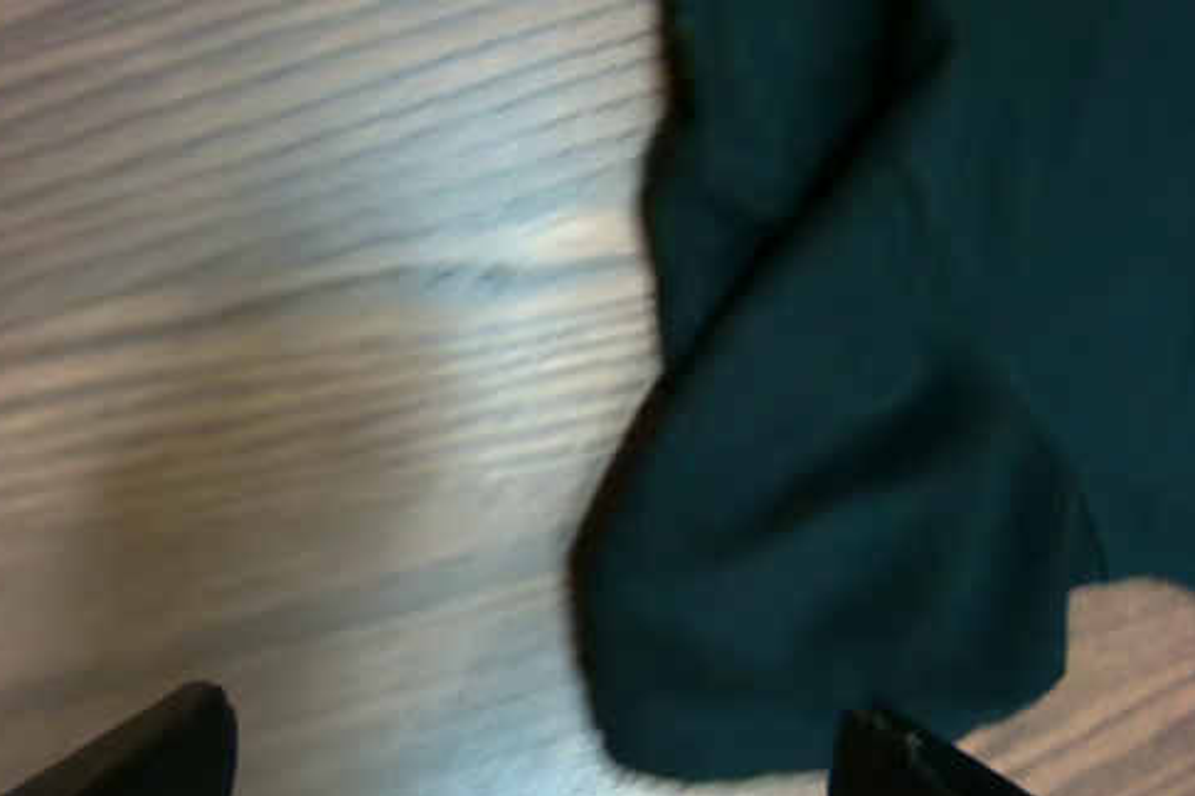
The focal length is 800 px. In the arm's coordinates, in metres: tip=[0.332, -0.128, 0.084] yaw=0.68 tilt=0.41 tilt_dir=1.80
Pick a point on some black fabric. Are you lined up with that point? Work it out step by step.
Black fabric: at (984, 415)
Spot straight below the gripper: (459, 556)
Gap right in the image ≈ 0.135 m
Gap up in the image ≈ 0.033 m
Image right, in the arm's axes = (cos(yaw), sin(yaw)) = (cos(0.68), sin(0.68)) = (0.778, 0.629)
Image up, in the arm's axes = (-sin(yaw), cos(yaw)) = (-0.629, 0.778)
Move = gap right * image right + gap up * image up = 0.135 * (0.778, 0.629) + 0.033 * (-0.629, 0.778) = (0.084, 0.111) m
New position = tip + move = (0.332, -0.128) + (0.084, 0.111) = (0.416, -0.017) m
Distance to move = sqrt(0.084^2 + 0.111^2) = 0.139 m
Lined up (within 0.02 m)? 0.139 >= 0.02, so no
